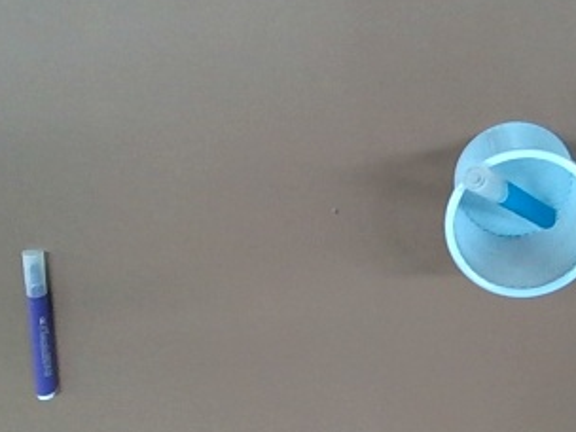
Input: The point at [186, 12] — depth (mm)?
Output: 511 mm.
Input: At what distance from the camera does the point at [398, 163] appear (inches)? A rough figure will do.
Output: 20 in.
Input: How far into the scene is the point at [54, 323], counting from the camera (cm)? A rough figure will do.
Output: 61 cm.
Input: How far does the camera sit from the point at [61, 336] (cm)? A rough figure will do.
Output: 61 cm.
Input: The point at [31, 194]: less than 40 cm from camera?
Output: No.
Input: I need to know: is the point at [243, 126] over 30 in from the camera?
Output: No.
